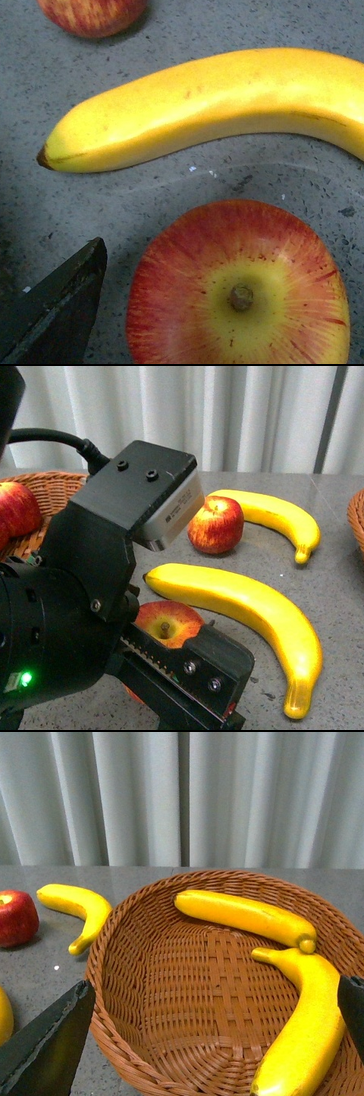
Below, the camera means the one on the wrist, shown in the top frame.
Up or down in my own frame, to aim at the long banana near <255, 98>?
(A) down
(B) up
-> B
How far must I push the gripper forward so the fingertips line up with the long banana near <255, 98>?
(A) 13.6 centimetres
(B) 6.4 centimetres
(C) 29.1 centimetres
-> B
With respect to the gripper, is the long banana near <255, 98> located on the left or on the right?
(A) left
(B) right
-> B
